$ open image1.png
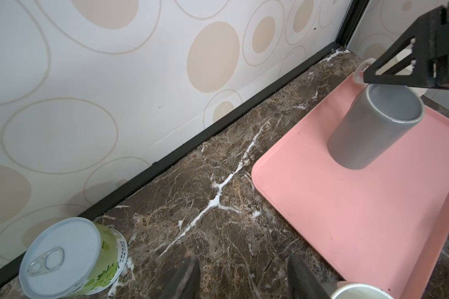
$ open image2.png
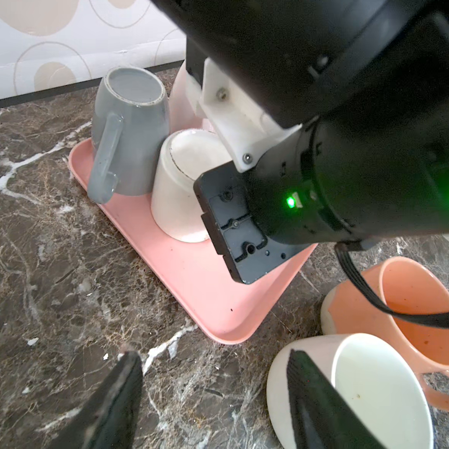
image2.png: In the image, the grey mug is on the left.
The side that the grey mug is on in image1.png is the right.
